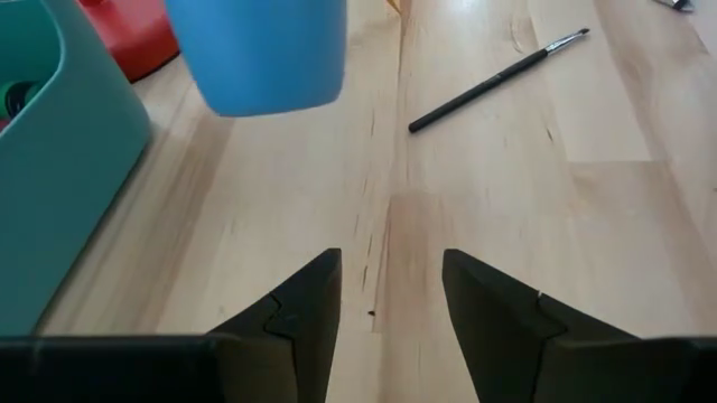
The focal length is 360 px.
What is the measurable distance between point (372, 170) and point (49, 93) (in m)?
0.16

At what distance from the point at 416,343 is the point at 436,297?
0.02m

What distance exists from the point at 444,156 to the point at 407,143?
23mm

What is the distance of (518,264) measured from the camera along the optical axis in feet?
0.55

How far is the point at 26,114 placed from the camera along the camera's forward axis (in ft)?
0.53

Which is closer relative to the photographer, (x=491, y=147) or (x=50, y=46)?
(x=491, y=147)

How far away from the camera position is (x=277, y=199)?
0.21m

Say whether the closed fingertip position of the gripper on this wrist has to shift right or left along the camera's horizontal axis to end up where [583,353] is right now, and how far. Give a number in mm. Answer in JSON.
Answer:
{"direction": "right", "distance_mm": 20}

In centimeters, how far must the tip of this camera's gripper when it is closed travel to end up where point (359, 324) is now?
6.5

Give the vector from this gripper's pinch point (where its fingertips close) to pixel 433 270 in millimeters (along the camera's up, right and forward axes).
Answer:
(-12, 24, 62)

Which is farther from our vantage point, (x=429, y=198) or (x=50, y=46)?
(x=50, y=46)

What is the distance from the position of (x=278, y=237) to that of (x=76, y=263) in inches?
4.75

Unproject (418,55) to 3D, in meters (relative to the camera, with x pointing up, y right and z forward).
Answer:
(0.105, 0.040, 0.255)

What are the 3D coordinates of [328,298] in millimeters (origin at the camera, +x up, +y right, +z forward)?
(-22, -8, 85)

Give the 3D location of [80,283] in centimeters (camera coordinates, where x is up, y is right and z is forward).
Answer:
(-4.4, -15.5, 19.8)

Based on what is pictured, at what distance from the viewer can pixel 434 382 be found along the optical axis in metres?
0.15

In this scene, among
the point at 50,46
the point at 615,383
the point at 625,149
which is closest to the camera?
the point at 615,383

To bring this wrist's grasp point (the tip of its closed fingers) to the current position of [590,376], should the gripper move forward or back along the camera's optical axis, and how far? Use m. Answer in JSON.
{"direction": "back", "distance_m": 0.063}

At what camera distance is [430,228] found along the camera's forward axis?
183 mm

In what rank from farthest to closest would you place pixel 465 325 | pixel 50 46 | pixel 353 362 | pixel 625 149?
1. pixel 50 46
2. pixel 625 149
3. pixel 353 362
4. pixel 465 325

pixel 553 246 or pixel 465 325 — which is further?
pixel 553 246

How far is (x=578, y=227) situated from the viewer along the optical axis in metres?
0.17

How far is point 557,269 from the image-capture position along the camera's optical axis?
0.533ft

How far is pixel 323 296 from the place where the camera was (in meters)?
0.08

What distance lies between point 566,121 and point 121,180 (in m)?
0.27

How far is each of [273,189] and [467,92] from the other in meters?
0.13

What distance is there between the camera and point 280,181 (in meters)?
0.21
